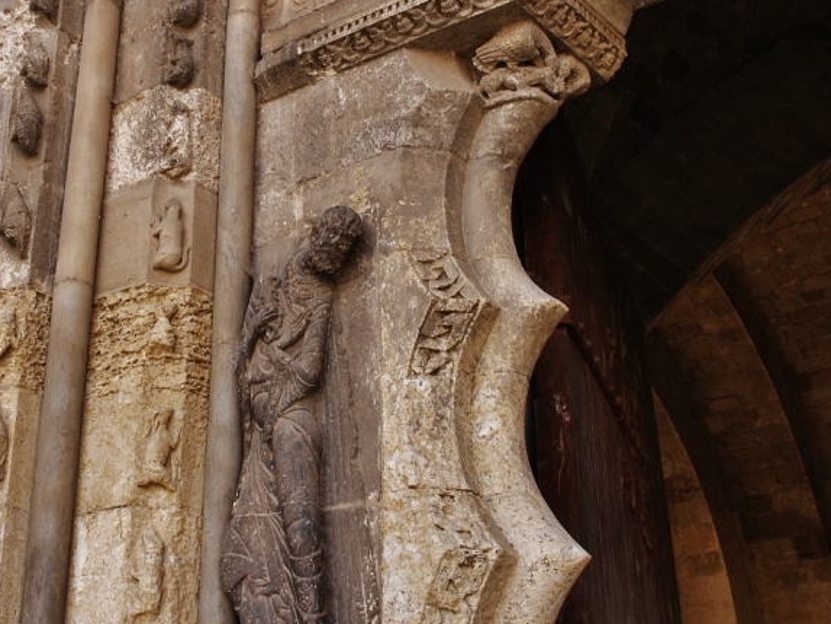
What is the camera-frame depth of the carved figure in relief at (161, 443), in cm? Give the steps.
Opposite edges: (165, 408), (155, 486)
Real span across the view ≈ 24.1 cm
Span in pixels = √((165 - 155)² + (486 - 408)²) = 79 px
Focal length ≈ 1440 px
Depth = focal length · real span / span in pixels = 1440 · 24.1 / 79 = 439.3 cm
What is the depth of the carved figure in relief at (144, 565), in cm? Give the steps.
Opposite edges: (148, 523), (144, 617)
Real span across the view ≈ 27.9 cm
Span in pixels = √((148 - 144)² + (617 - 523)²) = 94 px
Depth = focal length · real span / span in pixels = 1440 · 27.9 / 94 = 427.4 cm
